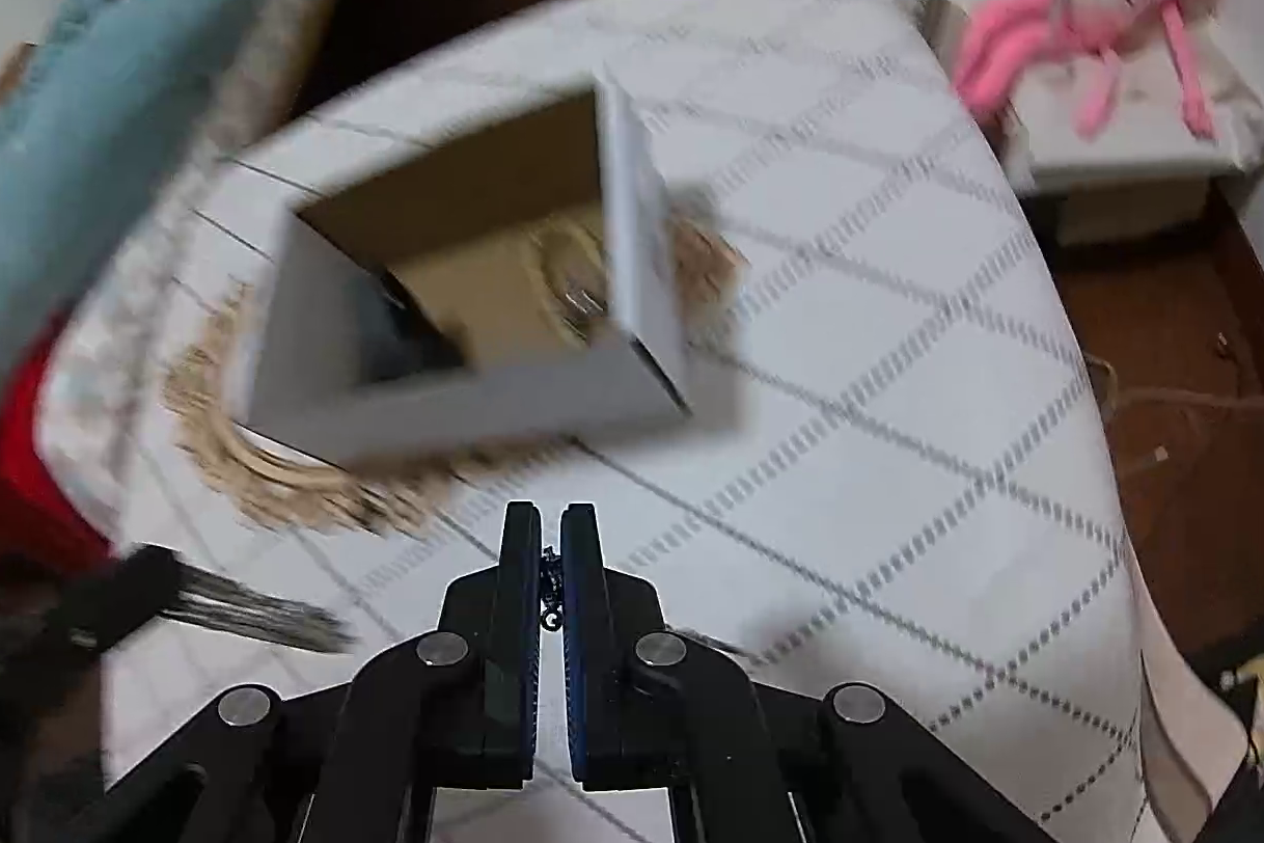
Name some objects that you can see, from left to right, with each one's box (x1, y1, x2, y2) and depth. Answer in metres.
gold lace doily: [162, 219, 744, 532], 0.329 m
white cardboard box: [225, 82, 685, 466], 0.319 m
black object: [354, 269, 465, 383], 0.260 m

